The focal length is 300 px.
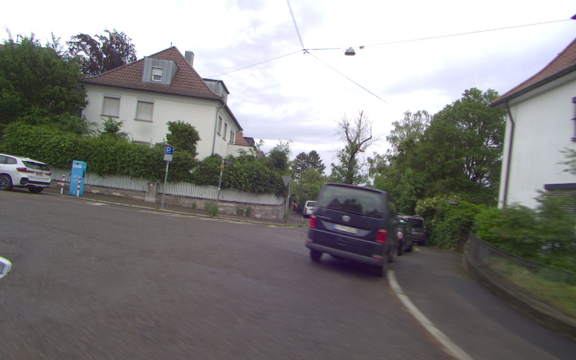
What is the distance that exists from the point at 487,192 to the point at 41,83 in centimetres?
3307

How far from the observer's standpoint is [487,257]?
769 centimetres

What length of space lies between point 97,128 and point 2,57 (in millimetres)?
6274

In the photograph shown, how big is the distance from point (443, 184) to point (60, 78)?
93.6 feet

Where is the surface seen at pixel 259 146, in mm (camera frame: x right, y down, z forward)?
(-1979, -2707, 19873)

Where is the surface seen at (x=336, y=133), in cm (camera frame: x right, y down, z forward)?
(607, -689, 3847)

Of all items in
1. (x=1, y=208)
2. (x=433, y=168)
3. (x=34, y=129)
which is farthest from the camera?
(x=433, y=168)

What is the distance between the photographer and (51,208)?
30.0ft

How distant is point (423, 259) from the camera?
1086 cm

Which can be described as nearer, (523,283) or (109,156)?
(523,283)

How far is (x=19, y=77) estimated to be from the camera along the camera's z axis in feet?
61.7

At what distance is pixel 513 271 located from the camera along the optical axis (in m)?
7.28

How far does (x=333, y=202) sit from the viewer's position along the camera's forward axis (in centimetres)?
708

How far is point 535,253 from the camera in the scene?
26.2 ft

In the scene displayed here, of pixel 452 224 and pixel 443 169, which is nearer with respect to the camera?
pixel 452 224

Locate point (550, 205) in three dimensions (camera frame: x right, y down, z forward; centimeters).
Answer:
(728, 48, 824)

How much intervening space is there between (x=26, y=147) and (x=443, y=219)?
2578 centimetres

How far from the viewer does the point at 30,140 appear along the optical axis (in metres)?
17.5

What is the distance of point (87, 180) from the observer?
17.9 m

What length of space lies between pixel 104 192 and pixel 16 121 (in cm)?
1092

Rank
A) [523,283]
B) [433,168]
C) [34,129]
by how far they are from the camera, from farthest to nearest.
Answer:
1. [433,168]
2. [34,129]
3. [523,283]

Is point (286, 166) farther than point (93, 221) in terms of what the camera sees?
Yes

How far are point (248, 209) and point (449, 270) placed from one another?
41.1 ft
